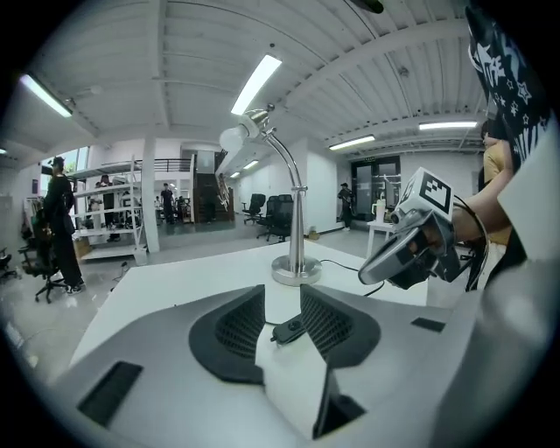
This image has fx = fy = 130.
How far is it from the spot at (289, 332) over to the point at (341, 242) (m)? I'd say 3.16 m.
Give me the range from the camera to the point at (169, 194). Report lengths in m. It's roughly 3.46 m from the lens.
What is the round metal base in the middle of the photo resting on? A white tabletop.
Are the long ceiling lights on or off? The long ceiling lights are on.
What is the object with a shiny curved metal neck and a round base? It is a desk lamp.
the spot at (289, 332) vs the point at (304, 167), which is further away The point at (304, 167) is the more distant one.
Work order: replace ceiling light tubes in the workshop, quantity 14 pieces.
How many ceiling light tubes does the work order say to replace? The work order says to replace 14 pieces.
Report the depth value at the point at (244, 129). Report lengths in m. Its depth is about 0.23 m.
